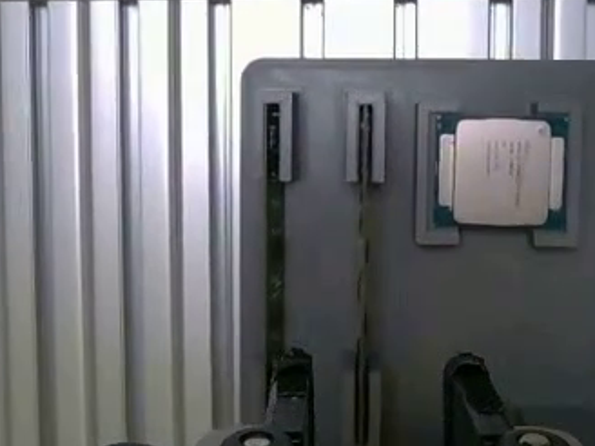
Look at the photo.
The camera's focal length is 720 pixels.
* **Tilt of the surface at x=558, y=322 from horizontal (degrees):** 0 deg
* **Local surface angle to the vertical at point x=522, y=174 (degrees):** 88 deg
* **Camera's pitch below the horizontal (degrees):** 82 deg
